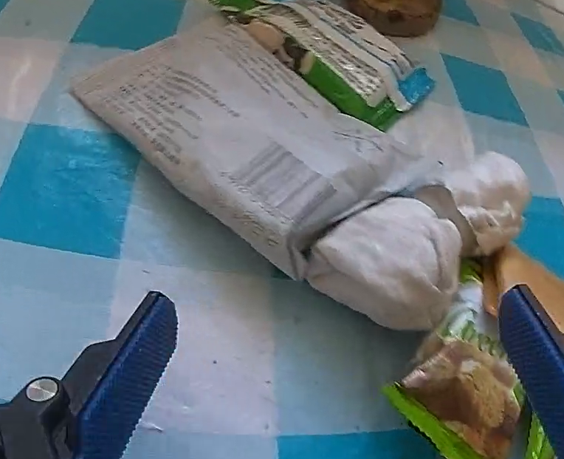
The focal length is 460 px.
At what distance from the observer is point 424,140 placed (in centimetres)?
22.3

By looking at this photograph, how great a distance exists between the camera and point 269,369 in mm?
148

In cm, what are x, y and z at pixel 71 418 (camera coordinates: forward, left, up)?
(7.2, 3.9, -3.5)

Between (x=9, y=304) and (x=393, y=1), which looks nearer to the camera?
(x=9, y=304)

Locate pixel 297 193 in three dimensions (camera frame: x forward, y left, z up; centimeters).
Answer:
(15.6, -0.5, 1.2)

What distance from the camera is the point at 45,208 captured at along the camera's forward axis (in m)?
0.16

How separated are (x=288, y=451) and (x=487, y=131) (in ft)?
0.67

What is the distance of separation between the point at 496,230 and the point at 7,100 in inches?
8.65

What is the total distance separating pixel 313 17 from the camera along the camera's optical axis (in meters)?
0.23

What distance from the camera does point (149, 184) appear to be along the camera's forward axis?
17.4 cm

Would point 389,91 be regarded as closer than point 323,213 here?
No

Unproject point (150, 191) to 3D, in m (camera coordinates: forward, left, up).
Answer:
(0.172, 0.051, 0.014)

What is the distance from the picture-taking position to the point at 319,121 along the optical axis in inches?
7.67

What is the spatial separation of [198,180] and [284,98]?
0.218 ft

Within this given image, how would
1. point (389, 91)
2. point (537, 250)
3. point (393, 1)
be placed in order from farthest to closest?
point (393, 1)
point (389, 91)
point (537, 250)

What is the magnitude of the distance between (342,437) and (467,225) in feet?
0.29

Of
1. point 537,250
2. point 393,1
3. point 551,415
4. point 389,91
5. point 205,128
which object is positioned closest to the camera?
point 551,415

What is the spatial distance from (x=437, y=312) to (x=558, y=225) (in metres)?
0.12

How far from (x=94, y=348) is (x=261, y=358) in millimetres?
70

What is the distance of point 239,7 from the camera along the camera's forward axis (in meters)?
0.23

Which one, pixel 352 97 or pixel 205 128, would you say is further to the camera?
pixel 352 97

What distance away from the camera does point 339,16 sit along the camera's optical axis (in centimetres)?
24.7

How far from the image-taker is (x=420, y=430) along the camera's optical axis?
133mm
